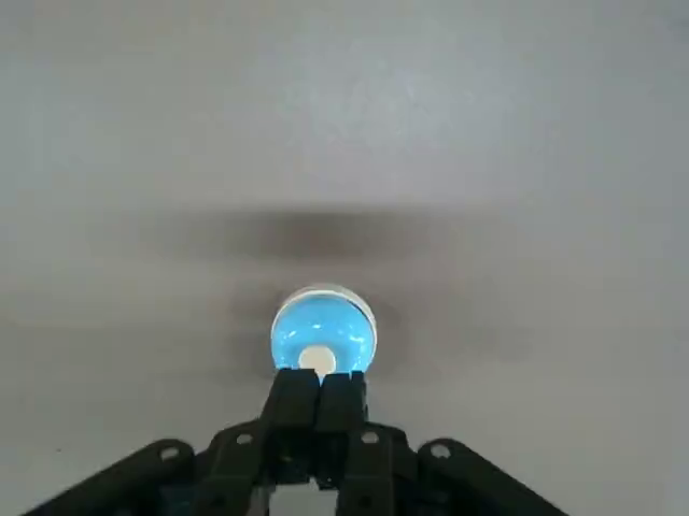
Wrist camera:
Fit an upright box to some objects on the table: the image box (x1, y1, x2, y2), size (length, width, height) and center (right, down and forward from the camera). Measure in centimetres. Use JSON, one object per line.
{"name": "blue and white jar", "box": [271, 284, 377, 378], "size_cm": [5.7, 3.9, 4.0], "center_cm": [-1.1, 3.8, 23.5]}

